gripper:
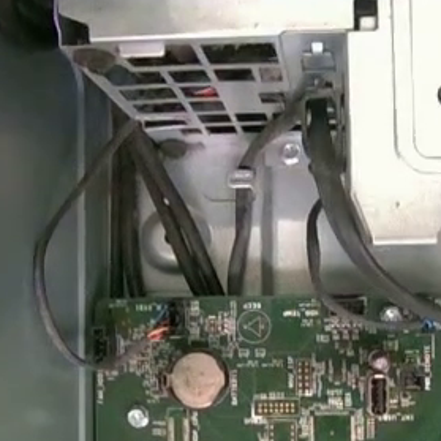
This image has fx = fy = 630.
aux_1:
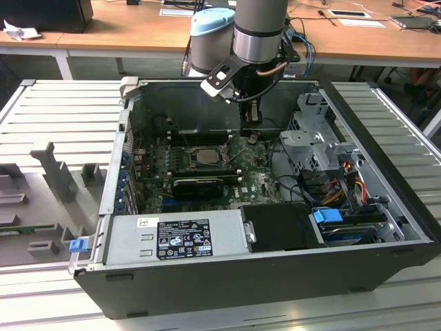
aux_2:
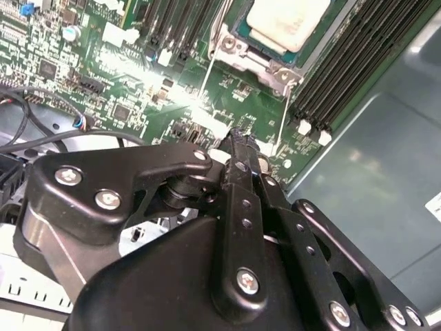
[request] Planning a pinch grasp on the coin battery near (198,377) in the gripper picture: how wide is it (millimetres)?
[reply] About 22 mm.
